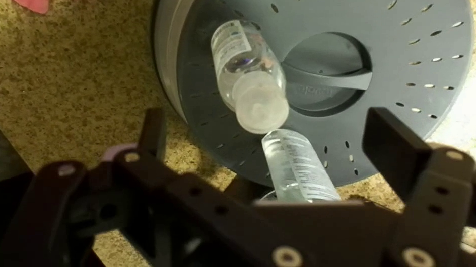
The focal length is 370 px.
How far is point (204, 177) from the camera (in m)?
0.401
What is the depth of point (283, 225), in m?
0.089
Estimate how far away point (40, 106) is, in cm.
36.2
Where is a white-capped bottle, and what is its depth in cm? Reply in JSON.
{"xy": [250, 79], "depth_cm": 17.0}
